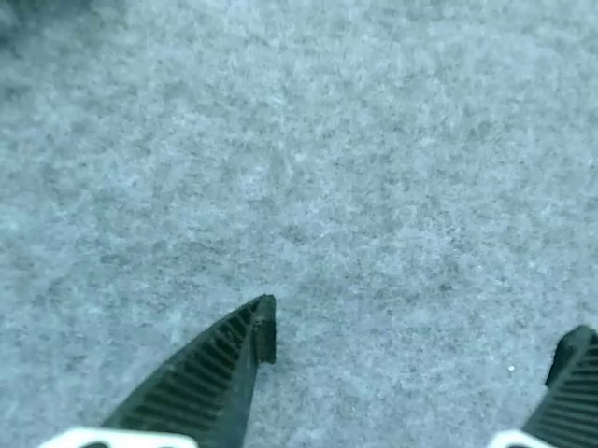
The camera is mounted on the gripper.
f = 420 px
The picture puts pixel (64, 303) at a depth of 0.119 metres.
The picture puts pixel (372, 241) at a depth of 0.134 metres.
The picture puts pixel (467, 146) at a depth of 0.142 metres.
The picture puts pixel (545, 301) at a depth of 0.140 metres.
The picture puts pixel (201, 179) at a depth of 0.128 metres.
The picture puts pixel (454, 428) at a depth of 0.131 metres.
From where the picture was taken, pixel (88, 372) is about 0.118 metres away.
